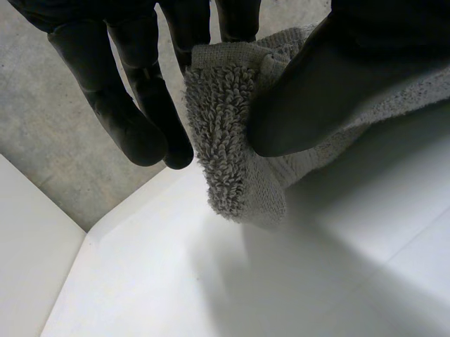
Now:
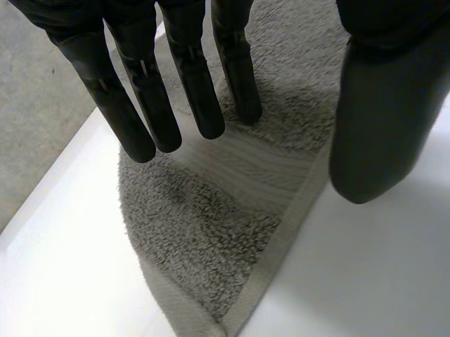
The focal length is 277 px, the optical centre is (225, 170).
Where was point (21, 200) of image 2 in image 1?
[121, 198]
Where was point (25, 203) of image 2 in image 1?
[123, 203]
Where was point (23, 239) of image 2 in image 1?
[116, 236]
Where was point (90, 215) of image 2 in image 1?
[186, 240]
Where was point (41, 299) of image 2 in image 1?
[122, 303]
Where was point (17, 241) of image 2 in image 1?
[111, 236]
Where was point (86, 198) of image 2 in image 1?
[184, 221]
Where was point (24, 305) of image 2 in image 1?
[106, 302]
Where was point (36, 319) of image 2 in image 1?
[115, 322]
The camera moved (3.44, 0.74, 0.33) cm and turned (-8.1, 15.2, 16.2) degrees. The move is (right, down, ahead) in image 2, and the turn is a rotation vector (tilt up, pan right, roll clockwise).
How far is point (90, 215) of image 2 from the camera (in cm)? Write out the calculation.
In image 1: (186, 240)
Lens distortion: small
Without the rotation = (186, 240) rotated by (8.1, -15.2, -16.2) degrees = (127, 222)
Disparity in x = 127 - 90 = 37 px
Pixels from centre = 127 - 225 = -98 px
Depth = (focal length × move right - pixels from centre × move ahead) / disparity = (277 × 3.44 - (-98) × 0.33) / 37 = (952.88 - (-32.34)) / 37 = 985.22 / 37 = 26.6 cm
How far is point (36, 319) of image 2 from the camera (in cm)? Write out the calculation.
In image 1: (115, 322)
Lens distortion: small
Without the rotation = (115, 322) rotated by (8.1, -15.2, -16.2) degrees = (79, 326)
Disparity in x = 79 - 36 = 43 px
Pixels from centre = 79 - 225 = -146 px
Depth = (focal length × move right - pixels from centre × move ahead) / disparity = (277 × 3.44 - (-146) × 0.33) / 43 = (952.88 - (-48.18)) / 43 = 1001.06 / 43 = 23.3 cm
